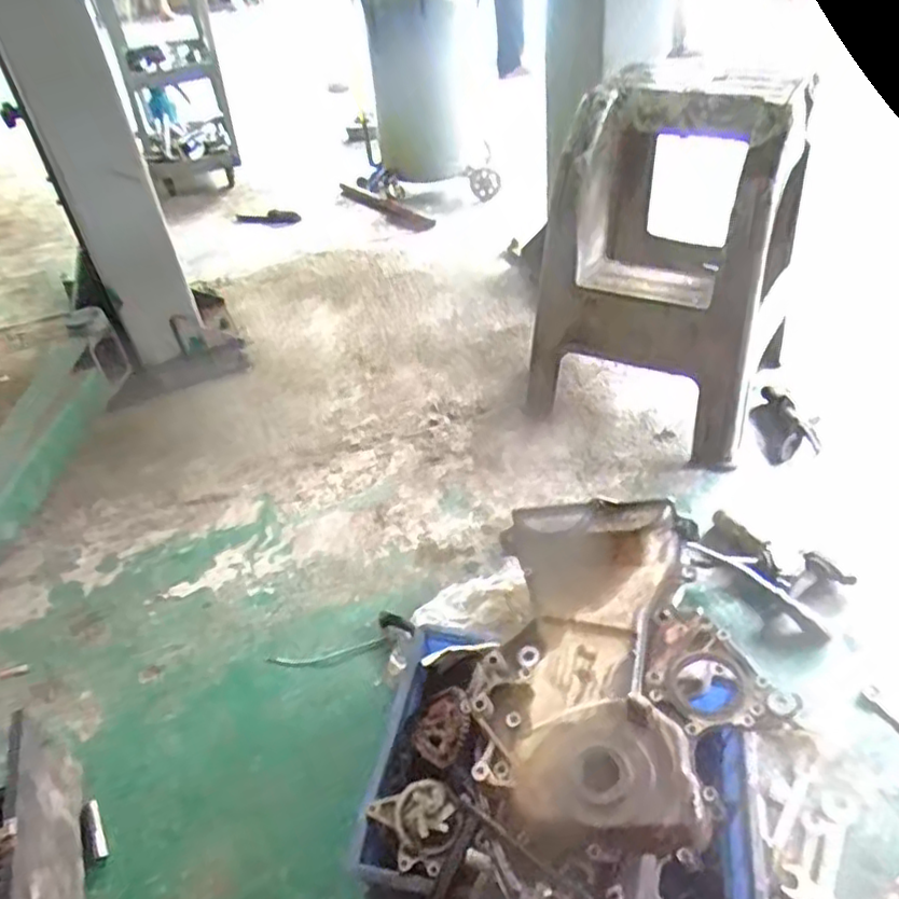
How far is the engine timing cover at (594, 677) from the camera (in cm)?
80.1
